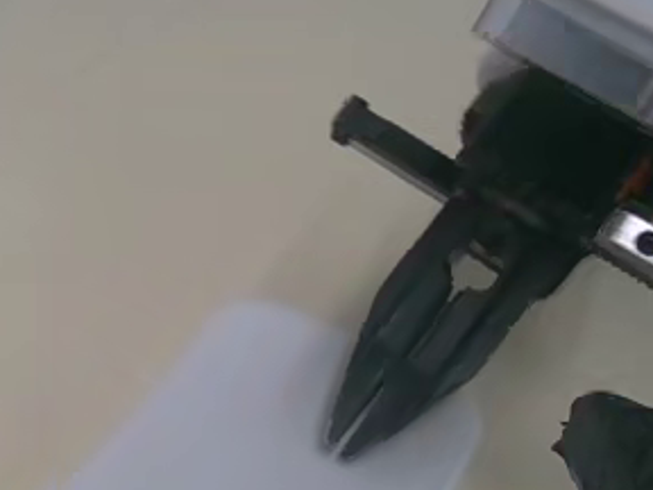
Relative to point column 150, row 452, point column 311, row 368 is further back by 4.0 cm.
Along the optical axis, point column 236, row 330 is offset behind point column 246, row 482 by 5.5 cm.
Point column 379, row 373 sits 25.4 cm from the camera.
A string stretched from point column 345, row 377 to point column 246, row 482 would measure 4.2 cm.
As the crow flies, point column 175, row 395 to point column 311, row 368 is 4.5 cm.
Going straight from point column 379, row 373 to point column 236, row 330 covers 6.1 cm.
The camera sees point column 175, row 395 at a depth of 26.4 cm.
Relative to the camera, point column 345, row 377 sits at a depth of 26.0 cm.
